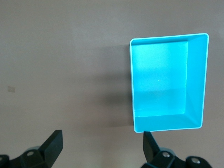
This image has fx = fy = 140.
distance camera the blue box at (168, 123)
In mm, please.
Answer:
513
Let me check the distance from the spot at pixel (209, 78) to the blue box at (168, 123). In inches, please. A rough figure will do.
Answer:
10
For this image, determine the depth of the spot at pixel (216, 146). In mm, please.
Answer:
602
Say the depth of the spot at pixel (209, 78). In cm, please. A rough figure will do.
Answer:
54
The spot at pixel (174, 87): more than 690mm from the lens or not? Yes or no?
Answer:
no
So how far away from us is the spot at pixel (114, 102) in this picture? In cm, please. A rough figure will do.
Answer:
57
